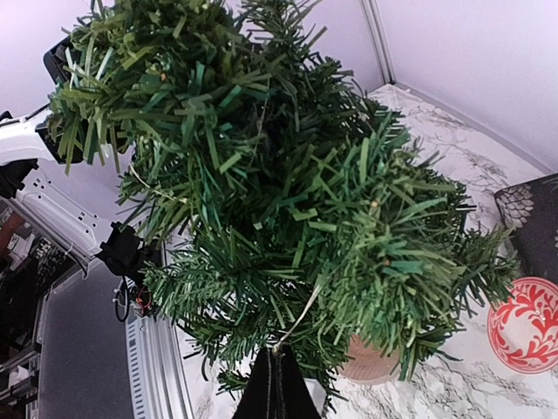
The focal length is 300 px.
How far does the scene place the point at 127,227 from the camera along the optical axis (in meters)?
0.540

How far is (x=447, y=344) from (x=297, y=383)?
34.3 cm

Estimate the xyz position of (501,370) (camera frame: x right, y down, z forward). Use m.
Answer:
(0.277, 0.196, 0.250)

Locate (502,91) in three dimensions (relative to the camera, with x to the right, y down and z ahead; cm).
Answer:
(42.9, -21.5, 41.5)

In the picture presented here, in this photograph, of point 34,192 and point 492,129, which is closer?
point 34,192

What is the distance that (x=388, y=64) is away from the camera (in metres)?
0.725

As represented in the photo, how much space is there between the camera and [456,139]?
511 millimetres

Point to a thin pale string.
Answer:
(301, 319)

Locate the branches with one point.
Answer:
(279,175)

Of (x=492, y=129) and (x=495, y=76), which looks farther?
(x=492, y=129)

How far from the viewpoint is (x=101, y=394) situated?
0.453m

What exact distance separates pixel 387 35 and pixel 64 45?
729mm

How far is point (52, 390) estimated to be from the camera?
500 mm

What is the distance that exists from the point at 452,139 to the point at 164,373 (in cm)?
69.2

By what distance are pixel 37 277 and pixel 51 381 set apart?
48.7 cm

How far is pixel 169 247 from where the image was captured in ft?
2.140

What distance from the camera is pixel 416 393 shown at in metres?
0.286

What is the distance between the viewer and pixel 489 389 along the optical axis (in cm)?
24.4

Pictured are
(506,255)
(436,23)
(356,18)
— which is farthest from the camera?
(356,18)
